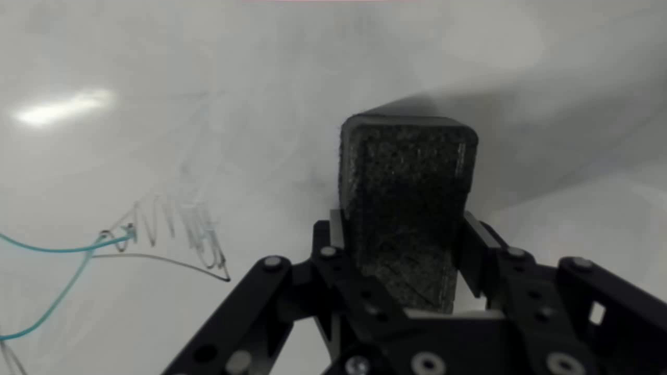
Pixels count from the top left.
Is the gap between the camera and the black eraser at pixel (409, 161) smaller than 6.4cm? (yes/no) no
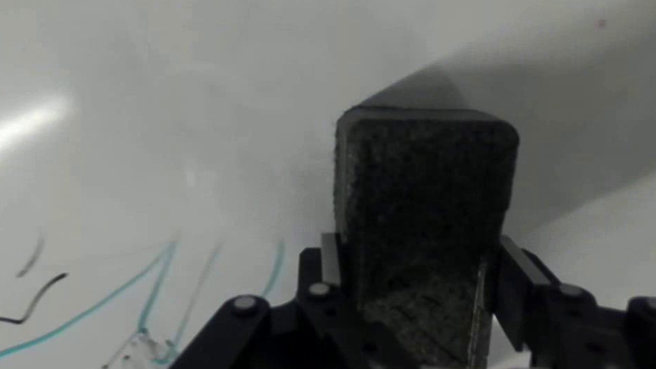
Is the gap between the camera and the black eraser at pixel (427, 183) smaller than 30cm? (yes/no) yes
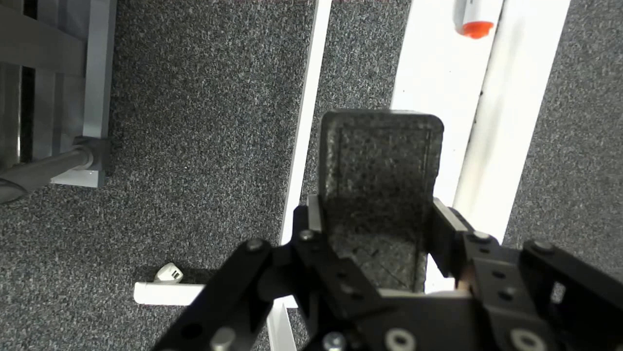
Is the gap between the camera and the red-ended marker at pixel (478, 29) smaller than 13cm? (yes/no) no
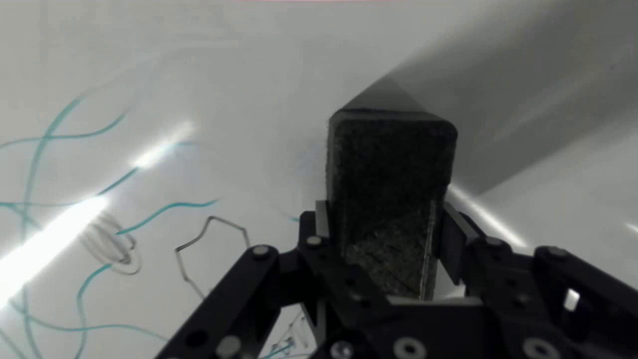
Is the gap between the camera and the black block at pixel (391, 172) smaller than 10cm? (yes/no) no
